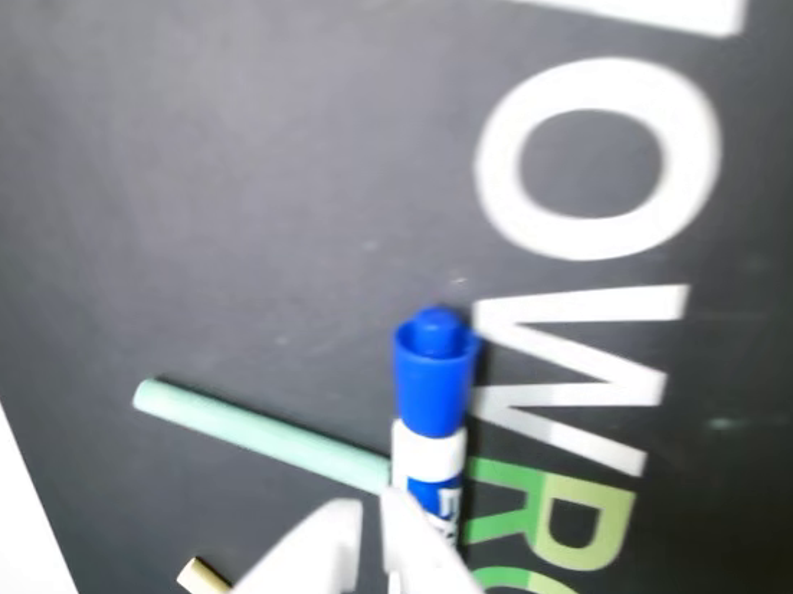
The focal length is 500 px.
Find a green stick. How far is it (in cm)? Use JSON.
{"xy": [262, 426], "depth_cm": 14.6}
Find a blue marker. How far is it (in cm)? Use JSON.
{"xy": [436, 381], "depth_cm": 10.6}
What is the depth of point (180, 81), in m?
0.116
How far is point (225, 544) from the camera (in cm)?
18.5
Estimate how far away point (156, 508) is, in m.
0.191
